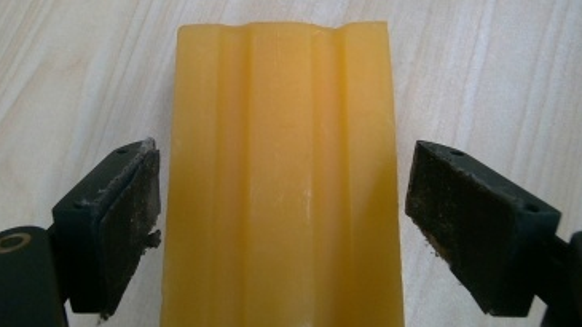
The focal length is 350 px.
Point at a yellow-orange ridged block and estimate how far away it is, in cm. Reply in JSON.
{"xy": [283, 240], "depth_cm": 10.2}
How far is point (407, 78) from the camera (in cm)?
13.9
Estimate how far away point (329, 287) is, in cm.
10.0
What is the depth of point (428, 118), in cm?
13.6
